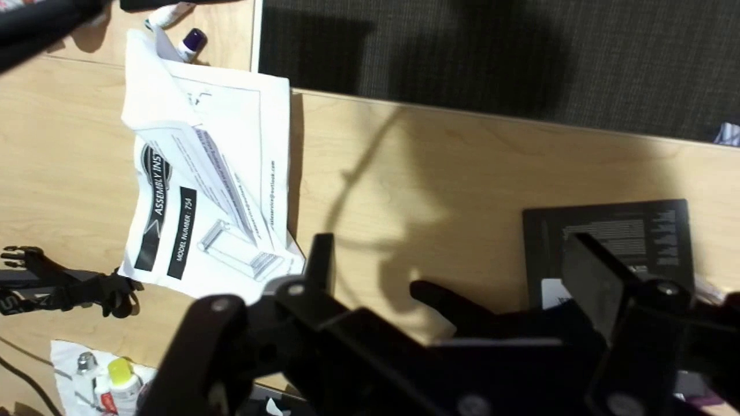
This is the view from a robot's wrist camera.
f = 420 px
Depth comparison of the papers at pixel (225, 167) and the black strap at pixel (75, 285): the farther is the black strap.
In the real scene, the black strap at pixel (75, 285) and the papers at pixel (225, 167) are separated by 0.288 m, point to point.
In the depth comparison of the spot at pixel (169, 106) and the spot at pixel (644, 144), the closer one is the spot at pixel (644, 144).
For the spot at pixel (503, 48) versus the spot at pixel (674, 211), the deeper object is the spot at pixel (503, 48).
